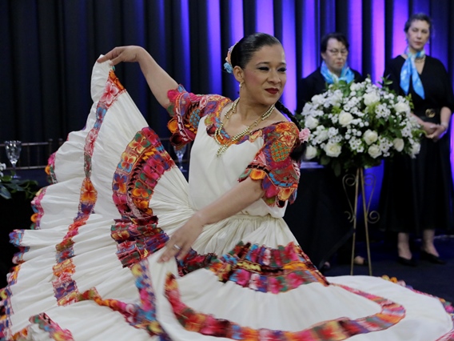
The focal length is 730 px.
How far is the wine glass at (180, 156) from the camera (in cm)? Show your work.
Edge pixels: (180, 146), (182, 170)
Actual size: about 13.4 cm
Apparent size = sqrt((182 - 180)^2 + (170 - 146)^2) = 24 px
Distance from the camera = focal length * actual size / apparent size = 730 * 13.4 / 24 = 407.6 cm
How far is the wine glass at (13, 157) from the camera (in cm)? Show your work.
Edge pixels: (13, 140), (13, 178)
Actual size: about 21.6 cm
Apparent size = 178 - 140 = 38 px
Distance from the camera = focal length * actual size / apparent size = 730 * 21.6 / 38 = 414.9 cm
